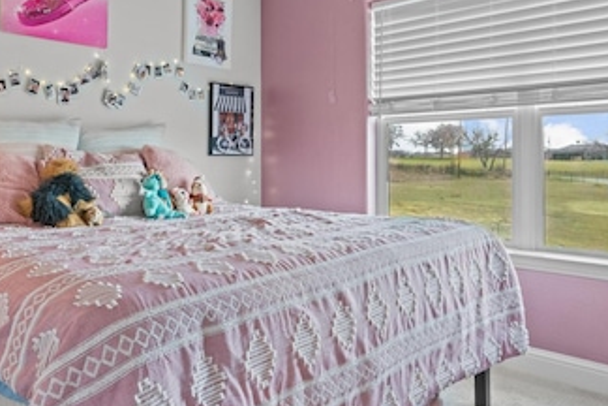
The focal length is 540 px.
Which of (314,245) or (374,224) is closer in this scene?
(314,245)

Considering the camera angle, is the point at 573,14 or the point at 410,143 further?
the point at 410,143

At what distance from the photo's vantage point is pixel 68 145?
8.94ft

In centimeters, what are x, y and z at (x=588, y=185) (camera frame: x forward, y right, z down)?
(295, 142, -11)

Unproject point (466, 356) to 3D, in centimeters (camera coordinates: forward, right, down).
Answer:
(221, 60, 57)

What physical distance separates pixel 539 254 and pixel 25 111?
9.28 feet

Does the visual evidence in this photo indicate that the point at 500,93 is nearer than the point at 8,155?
No

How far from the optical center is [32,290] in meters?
1.19

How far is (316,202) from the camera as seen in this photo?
3890 millimetres

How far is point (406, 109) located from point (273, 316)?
236 centimetres

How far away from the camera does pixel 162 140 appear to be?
11.3 ft

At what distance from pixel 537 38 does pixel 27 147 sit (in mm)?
2683

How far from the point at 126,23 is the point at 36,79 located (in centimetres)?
70

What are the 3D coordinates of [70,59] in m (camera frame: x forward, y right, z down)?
(2.90, -1.35, -0.83)

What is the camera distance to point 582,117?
115 inches

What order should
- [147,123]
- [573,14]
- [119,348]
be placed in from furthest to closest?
[147,123], [573,14], [119,348]

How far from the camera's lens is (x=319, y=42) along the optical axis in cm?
379

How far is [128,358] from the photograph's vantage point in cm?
104

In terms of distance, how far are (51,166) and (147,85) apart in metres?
1.15

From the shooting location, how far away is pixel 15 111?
2696mm

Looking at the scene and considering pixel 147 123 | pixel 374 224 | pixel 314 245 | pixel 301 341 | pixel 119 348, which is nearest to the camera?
pixel 119 348

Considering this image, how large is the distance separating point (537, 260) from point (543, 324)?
33 cm

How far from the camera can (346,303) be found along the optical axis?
1.62 m
